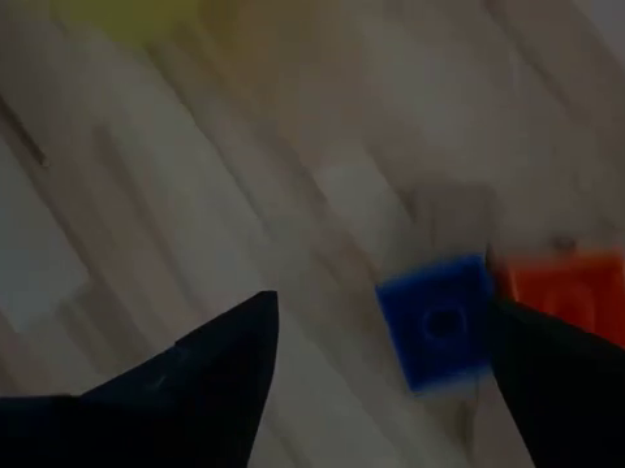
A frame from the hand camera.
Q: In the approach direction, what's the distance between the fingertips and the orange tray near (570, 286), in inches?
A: Roughly 0.4 inches.
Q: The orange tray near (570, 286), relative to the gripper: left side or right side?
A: Right.
